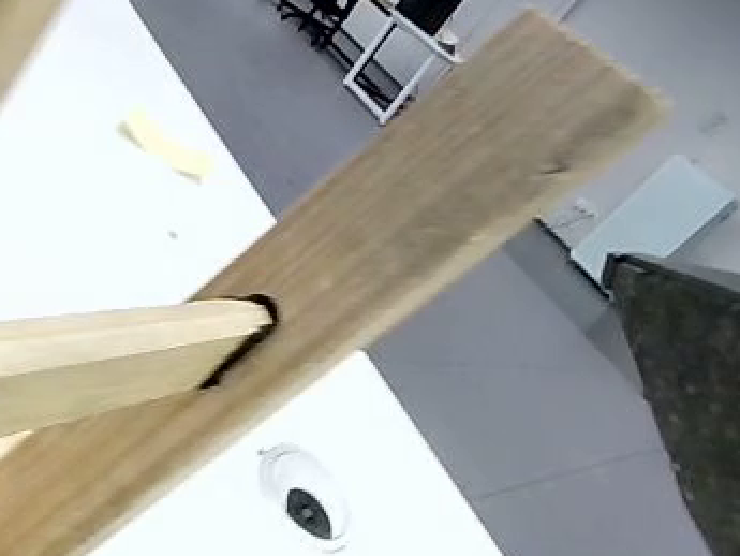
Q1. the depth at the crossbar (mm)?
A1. 139 mm

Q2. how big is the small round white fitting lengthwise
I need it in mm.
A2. 59 mm

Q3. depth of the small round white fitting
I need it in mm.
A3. 319 mm

